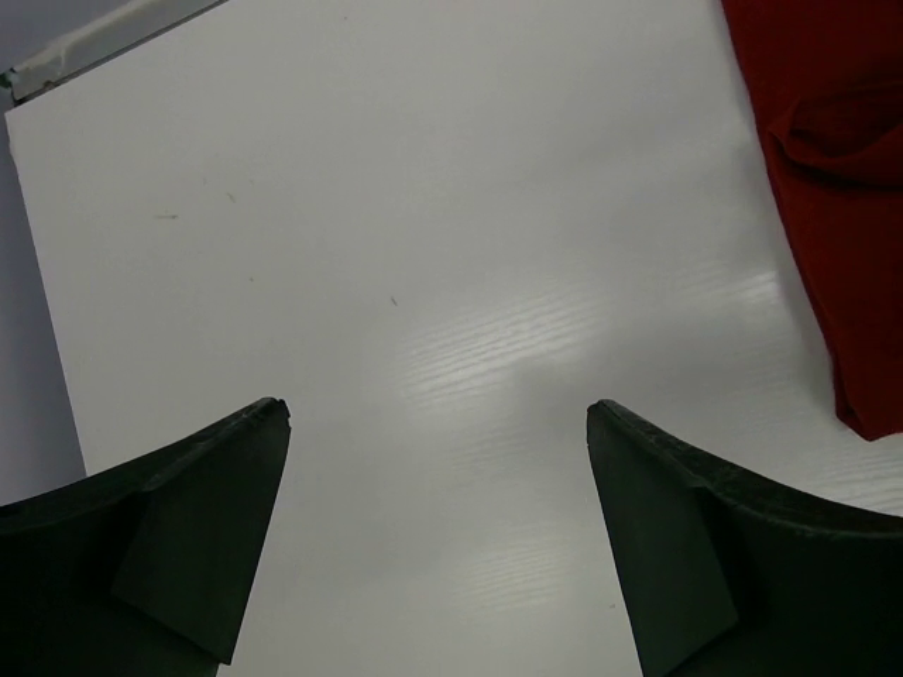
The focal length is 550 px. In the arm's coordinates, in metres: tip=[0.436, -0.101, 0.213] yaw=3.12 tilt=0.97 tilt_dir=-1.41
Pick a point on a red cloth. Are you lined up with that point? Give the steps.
Red cloth: pixel (820, 59)
Where the gripper would land if lowered straight down: (529, 390)
Gap right in the image ~ 0.158 m
Gap up in the image ~ 0.172 m
Image right, in the arm's axes = (cos(yaw), sin(yaw)) = (cos(3.12), sin(3.12)) = (-1.000, 0.022)
Image up, in the arm's axes = (-sin(yaw), cos(yaw)) = (-0.022, -1.000)
Move = gap right * image right + gap up * image up = 0.158 * (-1.000, 0.022) + 0.172 * (-0.022, -1.000) = (-0.162, -0.169) m
Goal = tip + move = (0.436, -0.101) + (-0.162, -0.169) = (0.274, -0.270) m
Distance to move = sqrt((-0.162)**2 + (-0.169)**2) = 0.234 m
Lined up (within 0.02 m)? 0.234 >= 0.02, so no
